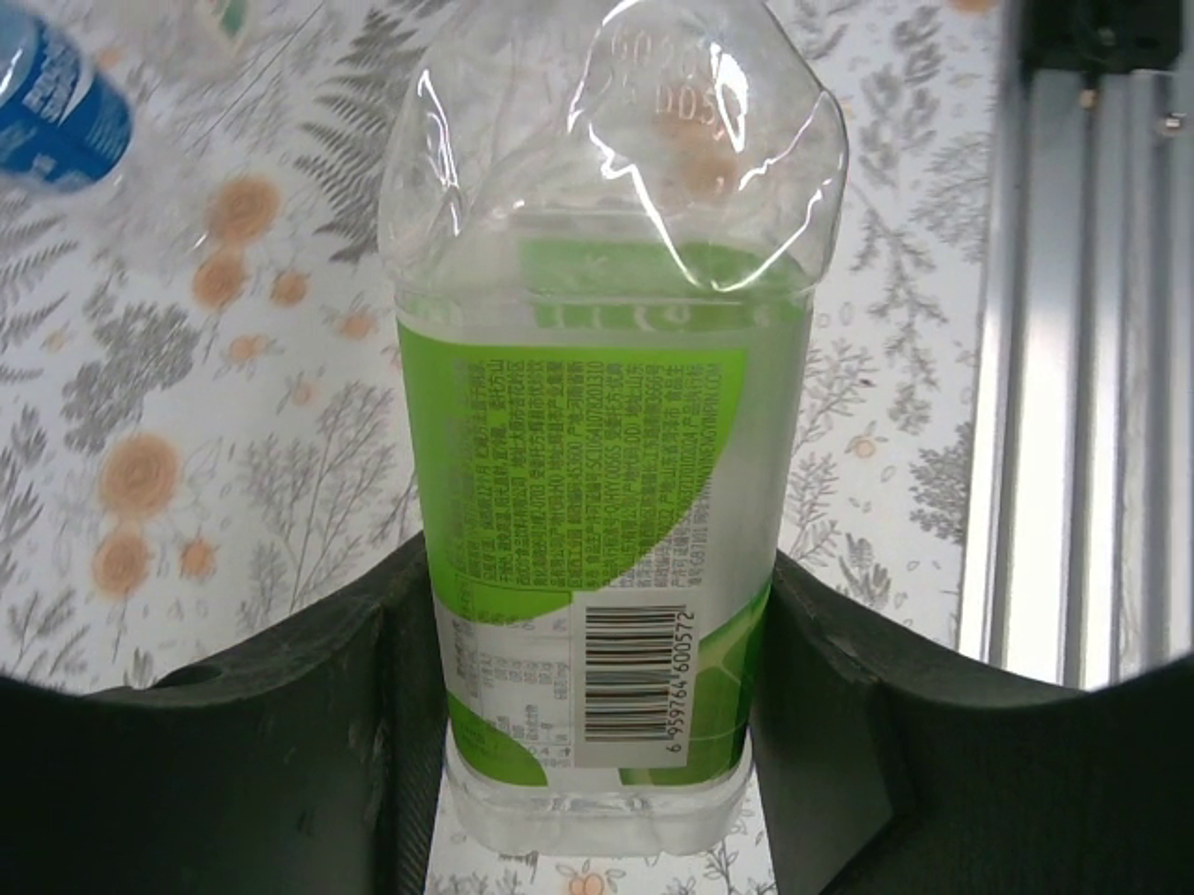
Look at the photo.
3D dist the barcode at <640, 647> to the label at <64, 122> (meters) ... 0.32
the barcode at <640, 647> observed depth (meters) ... 0.10
